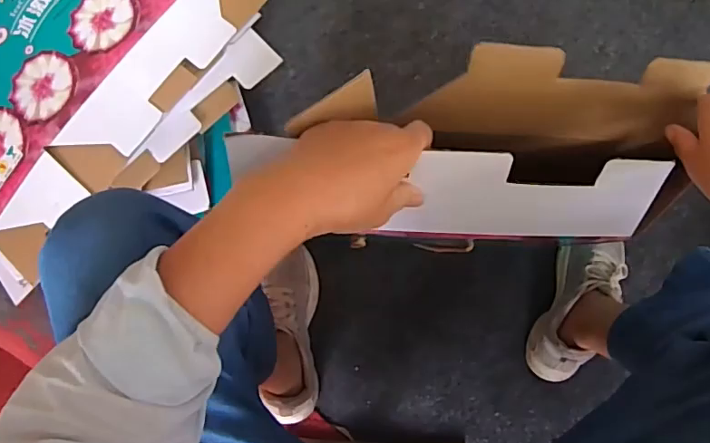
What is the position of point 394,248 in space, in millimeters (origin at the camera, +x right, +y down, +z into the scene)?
(54, 37, 771)

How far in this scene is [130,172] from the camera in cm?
61.5

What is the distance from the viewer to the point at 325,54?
0.837m

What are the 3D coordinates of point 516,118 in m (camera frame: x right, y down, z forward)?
(0.118, -0.073, 0.391)

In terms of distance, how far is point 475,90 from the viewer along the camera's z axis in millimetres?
377

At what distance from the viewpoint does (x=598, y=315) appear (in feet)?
2.127

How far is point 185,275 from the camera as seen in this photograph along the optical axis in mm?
286

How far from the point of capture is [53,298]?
31.7 cm

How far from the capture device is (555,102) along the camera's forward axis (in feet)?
1.265

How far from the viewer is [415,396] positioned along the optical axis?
0.733 m

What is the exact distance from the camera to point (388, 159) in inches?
13.11
